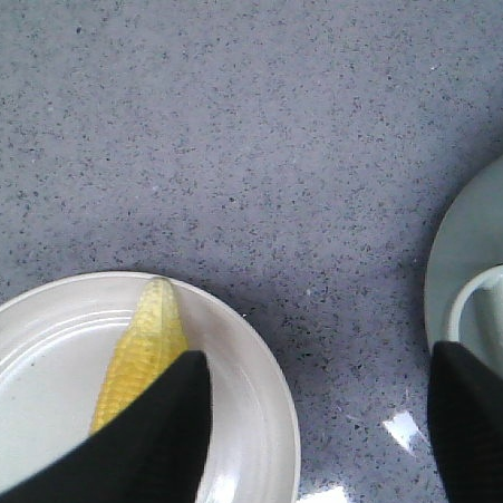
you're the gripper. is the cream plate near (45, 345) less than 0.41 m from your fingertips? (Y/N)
Y
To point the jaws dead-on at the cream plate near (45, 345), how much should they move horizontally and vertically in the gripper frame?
0.151 m left, then 0.095 m down
